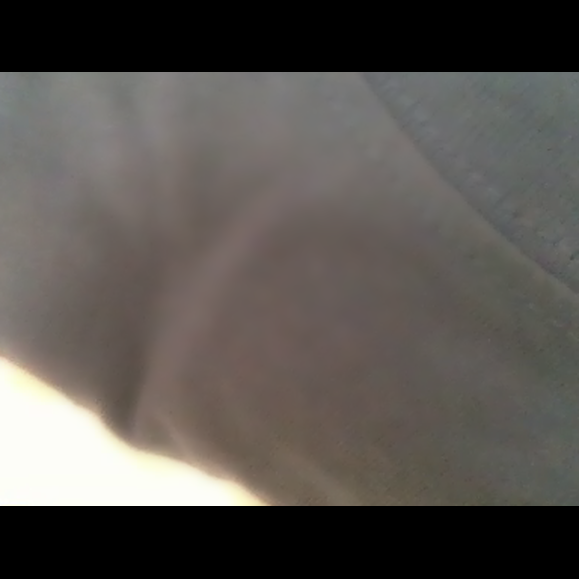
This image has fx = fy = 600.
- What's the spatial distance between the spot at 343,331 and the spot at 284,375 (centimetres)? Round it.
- 1 cm.
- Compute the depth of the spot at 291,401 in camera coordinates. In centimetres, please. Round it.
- 8 cm.
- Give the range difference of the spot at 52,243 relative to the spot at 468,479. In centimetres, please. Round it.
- 2 cm.
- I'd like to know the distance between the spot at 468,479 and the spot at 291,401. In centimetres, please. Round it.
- 2 cm.
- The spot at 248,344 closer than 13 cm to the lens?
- Yes.
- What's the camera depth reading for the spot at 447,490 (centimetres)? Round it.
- 7 cm.
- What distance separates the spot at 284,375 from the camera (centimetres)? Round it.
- 8 cm.
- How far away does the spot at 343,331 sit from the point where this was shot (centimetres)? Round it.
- 7 cm.
